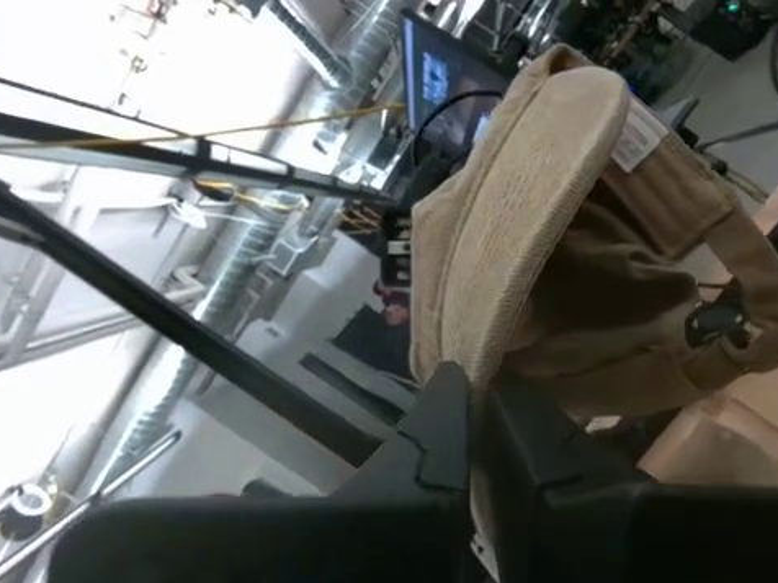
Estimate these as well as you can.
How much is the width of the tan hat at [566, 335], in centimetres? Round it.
8 centimetres.
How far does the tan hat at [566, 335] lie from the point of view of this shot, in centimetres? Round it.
14 centimetres.
